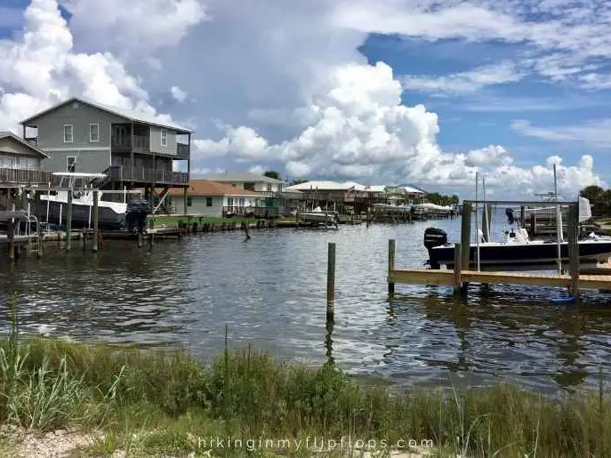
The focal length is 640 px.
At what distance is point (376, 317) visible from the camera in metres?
18.0

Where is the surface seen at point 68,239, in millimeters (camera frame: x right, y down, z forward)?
(-13704, 620, 37598)

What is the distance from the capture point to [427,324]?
17.1m

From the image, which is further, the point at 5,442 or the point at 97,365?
the point at 97,365

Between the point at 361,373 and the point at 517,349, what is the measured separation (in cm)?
416

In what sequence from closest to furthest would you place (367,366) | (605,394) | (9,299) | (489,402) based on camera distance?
(489,402) < (605,394) < (367,366) < (9,299)

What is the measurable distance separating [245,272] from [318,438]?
23237mm

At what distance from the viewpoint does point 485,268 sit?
82.0ft

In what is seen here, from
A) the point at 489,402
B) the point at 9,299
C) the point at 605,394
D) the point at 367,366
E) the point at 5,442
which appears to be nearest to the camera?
the point at 5,442

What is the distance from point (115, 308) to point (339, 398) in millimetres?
13172

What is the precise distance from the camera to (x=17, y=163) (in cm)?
5411

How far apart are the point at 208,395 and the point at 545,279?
13.0 meters

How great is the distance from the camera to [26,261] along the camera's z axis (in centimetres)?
3213

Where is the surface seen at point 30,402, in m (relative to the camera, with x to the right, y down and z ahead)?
(-2.94, 1.85, 6.94)

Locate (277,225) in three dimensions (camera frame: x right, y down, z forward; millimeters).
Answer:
(-3402, -422, 77314)

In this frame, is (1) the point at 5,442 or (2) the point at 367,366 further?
(2) the point at 367,366

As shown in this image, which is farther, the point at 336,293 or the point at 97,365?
the point at 336,293

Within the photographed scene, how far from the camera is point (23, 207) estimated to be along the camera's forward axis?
4211cm

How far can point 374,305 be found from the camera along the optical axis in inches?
797

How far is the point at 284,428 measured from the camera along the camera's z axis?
23.0 ft

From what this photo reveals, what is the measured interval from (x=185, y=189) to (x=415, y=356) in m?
58.4

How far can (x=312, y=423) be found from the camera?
7195 mm

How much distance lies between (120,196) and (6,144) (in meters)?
9.71
